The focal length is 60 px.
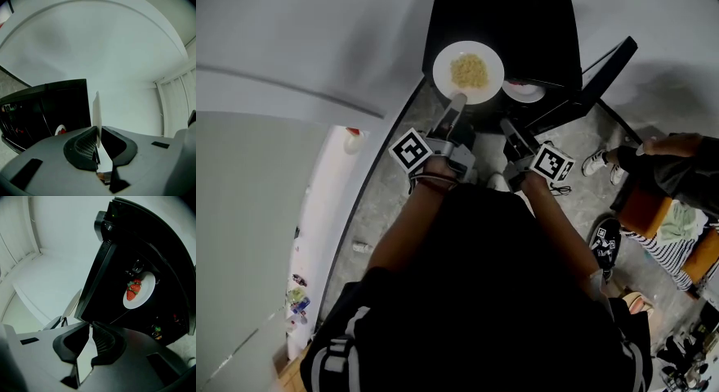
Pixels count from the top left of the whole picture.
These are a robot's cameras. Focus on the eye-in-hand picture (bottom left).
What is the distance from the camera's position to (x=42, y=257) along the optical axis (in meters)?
0.898

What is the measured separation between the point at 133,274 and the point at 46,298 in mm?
931

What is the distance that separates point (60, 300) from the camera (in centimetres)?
65.9

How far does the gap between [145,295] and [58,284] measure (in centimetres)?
94.5

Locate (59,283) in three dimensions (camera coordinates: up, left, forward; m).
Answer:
(0.160, 0.575, 0.750)

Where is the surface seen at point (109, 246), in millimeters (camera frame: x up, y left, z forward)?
(99, -26, 100)

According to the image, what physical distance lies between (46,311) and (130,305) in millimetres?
867

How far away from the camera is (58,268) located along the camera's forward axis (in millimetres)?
860

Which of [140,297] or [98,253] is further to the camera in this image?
[140,297]

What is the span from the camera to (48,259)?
2.966 ft

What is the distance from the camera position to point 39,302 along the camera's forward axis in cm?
56.0

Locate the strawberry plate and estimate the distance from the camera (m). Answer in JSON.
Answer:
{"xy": [138, 291], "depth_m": 0.180}

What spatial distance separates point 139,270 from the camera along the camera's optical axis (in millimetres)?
139

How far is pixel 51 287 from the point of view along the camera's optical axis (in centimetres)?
69.4

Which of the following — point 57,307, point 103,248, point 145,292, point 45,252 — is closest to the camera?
point 103,248

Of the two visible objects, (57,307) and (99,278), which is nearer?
(99,278)

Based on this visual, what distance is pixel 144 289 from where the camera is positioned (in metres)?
0.163
